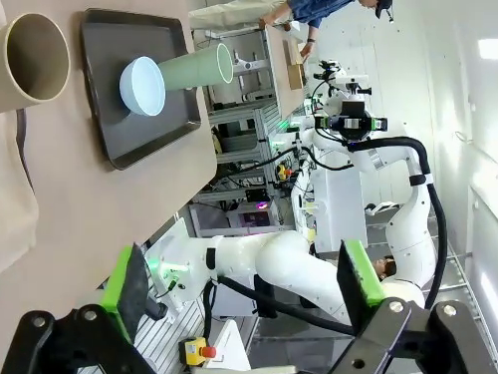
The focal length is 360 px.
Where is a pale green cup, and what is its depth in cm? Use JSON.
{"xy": [206, 67], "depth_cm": 72.7}
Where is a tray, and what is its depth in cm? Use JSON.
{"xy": [115, 37], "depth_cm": 64.1}
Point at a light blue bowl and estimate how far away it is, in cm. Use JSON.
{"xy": [141, 85], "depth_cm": 62.7}
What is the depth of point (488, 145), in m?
3.17
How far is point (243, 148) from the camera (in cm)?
288.7
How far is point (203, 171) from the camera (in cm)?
98.1
